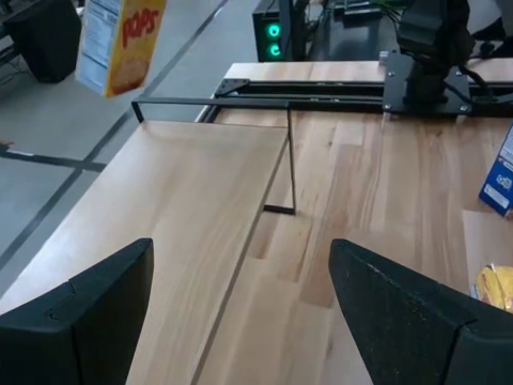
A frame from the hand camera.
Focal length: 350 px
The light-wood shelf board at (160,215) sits 23.5 cm from the gripper's fingertips.
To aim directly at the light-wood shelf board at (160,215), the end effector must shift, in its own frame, down.
